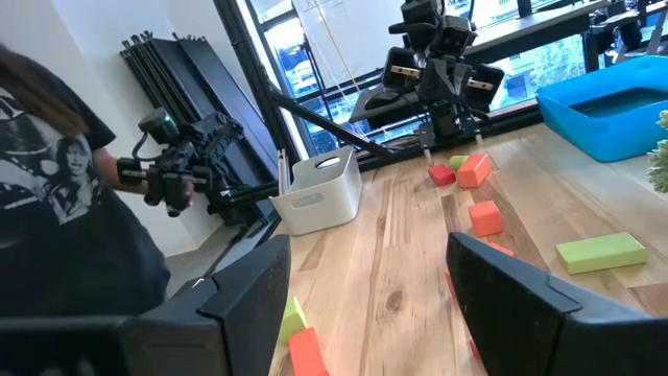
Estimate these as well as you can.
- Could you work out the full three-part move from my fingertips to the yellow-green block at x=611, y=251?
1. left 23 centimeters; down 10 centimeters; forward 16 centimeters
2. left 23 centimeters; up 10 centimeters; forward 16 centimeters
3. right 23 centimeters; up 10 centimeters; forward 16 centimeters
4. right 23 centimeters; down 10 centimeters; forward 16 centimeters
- 4. right 23 centimeters; down 10 centimeters; forward 16 centimeters
